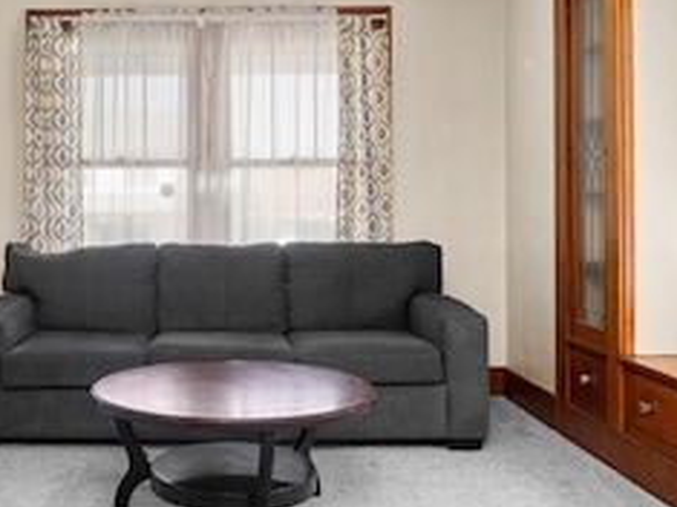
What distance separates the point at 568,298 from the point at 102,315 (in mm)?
2299

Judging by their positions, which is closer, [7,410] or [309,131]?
[7,410]

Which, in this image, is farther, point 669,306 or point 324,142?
point 324,142

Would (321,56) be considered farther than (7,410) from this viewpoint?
Yes

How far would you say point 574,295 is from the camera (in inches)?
168

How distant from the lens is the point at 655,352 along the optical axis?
3.78 metres

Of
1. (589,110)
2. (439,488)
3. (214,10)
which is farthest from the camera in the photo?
(214,10)

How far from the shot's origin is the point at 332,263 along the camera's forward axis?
15.2 feet

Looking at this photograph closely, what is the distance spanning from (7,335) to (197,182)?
1.59 meters

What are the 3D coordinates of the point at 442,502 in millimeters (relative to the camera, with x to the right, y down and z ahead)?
(355, 911, 3282)

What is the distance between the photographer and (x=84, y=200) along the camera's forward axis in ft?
16.0

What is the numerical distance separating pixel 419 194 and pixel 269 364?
195 centimetres

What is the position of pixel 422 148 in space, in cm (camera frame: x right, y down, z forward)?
(45, -61, 511)

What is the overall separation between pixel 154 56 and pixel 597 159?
2.46 meters

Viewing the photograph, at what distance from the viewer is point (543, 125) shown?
4583mm

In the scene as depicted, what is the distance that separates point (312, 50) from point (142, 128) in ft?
3.57

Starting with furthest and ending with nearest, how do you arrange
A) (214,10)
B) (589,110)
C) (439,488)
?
(214,10)
(589,110)
(439,488)

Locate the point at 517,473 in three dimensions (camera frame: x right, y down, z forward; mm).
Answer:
(696, 894, 3694)

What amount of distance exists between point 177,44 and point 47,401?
7.33 feet

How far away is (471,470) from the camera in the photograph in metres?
3.70

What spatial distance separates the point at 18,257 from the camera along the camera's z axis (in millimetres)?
4383

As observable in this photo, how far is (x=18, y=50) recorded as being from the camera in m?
4.78

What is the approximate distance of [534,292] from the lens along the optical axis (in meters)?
4.72
